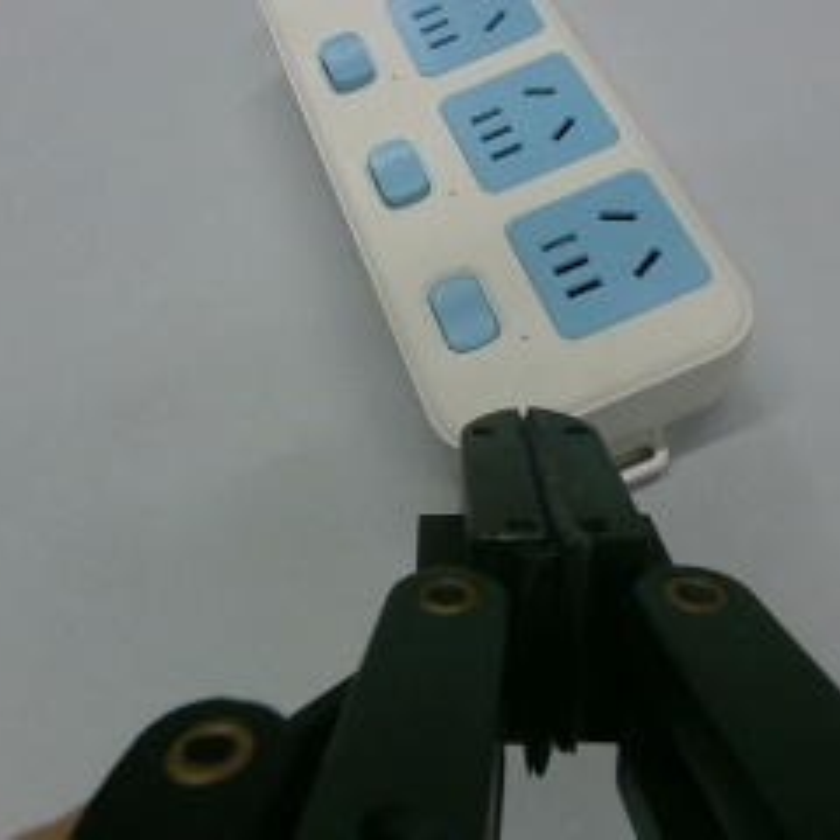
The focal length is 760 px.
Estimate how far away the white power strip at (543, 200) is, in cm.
17.0
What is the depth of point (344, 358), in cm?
19.7
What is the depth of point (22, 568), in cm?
18.7
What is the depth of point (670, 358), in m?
0.150
